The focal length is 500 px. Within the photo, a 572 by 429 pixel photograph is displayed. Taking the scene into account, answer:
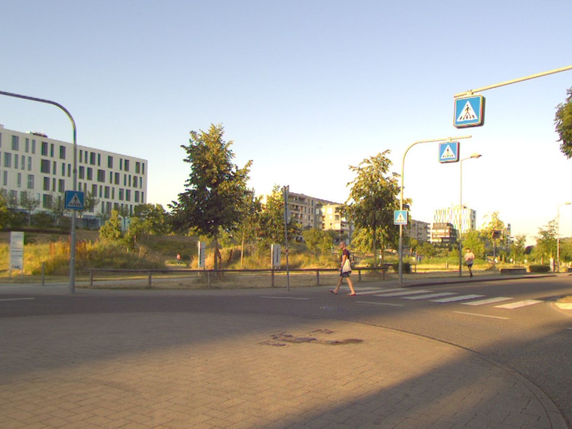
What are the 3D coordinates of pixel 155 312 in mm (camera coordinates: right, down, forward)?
(-2780, 2022, 10668)

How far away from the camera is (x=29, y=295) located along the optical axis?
14051 mm

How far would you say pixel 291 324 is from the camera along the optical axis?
9.00 meters

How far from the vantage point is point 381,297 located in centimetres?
1467

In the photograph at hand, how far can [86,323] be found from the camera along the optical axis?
9.34m

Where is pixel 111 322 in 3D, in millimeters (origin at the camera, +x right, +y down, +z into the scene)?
(-3256, 1932, 9302)

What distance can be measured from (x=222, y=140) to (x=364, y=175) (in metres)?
7.82

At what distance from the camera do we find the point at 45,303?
40.4 ft

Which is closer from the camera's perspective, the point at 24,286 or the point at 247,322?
the point at 247,322

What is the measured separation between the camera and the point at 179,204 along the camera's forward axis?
21486mm

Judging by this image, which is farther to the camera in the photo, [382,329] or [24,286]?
[24,286]

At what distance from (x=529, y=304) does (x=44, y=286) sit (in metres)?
15.6

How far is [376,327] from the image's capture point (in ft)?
29.4

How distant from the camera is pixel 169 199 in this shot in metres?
21.7

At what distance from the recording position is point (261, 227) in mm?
40496

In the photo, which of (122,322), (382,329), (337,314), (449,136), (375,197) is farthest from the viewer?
(375,197)

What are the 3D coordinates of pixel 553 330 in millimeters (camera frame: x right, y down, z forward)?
(4974, 2076, 9256)

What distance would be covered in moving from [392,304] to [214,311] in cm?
468

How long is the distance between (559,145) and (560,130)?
1.02 meters

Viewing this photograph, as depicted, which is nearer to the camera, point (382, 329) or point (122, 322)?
point (382, 329)

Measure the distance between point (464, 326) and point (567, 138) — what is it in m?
12.2

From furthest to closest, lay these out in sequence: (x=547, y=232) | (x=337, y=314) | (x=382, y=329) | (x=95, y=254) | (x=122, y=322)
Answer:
(x=547, y=232) → (x=95, y=254) → (x=337, y=314) → (x=122, y=322) → (x=382, y=329)

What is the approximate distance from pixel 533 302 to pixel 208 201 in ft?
44.4
